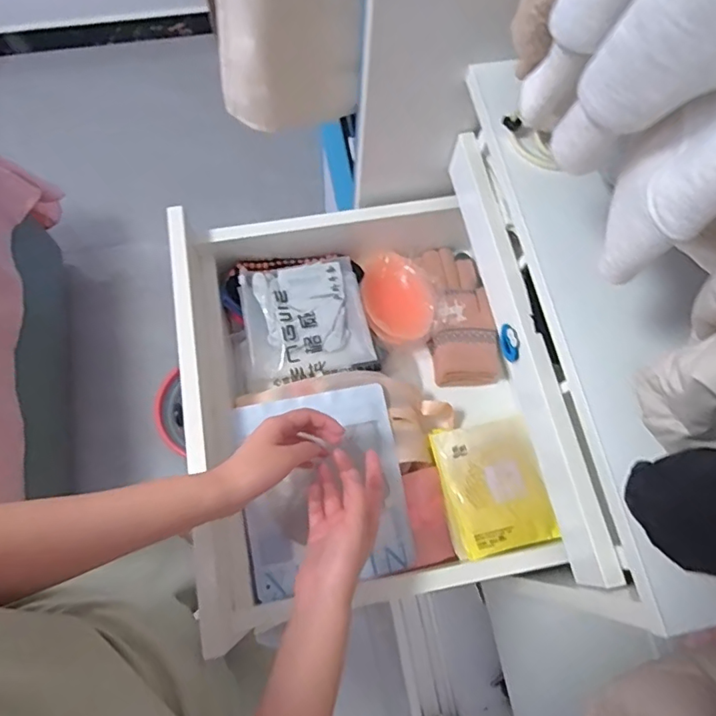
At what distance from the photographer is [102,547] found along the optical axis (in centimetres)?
39.3

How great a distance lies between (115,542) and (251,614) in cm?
17.9

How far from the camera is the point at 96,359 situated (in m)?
1.565

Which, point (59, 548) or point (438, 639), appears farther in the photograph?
point (438, 639)

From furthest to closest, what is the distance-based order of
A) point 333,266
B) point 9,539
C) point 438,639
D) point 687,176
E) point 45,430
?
point 45,430 → point 438,639 → point 333,266 → point 9,539 → point 687,176

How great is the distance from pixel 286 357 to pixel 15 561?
0.352 meters

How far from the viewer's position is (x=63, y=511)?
0.380 metres

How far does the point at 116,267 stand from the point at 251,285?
1.173 meters

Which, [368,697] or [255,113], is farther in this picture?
[368,697]

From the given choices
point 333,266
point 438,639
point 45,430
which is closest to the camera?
point 333,266

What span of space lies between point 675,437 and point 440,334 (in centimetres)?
38.1

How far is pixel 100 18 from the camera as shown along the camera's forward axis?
1.765 m

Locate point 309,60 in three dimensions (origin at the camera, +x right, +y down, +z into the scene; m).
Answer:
(-0.045, -0.276, 0.484)

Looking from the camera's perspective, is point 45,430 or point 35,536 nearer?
point 35,536

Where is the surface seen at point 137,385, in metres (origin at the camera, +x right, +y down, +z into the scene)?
(-0.656, 0.082, 1.557)

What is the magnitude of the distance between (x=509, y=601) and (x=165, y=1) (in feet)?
6.899

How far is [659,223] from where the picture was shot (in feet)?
0.829

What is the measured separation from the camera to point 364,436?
60.7cm

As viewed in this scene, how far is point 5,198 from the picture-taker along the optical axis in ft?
3.673

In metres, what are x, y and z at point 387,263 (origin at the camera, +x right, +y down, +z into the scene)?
(0.041, -0.131, 0.727)

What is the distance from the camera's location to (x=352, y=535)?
1.406ft

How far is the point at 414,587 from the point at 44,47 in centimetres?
222.6

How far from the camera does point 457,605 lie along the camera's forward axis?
118.1cm
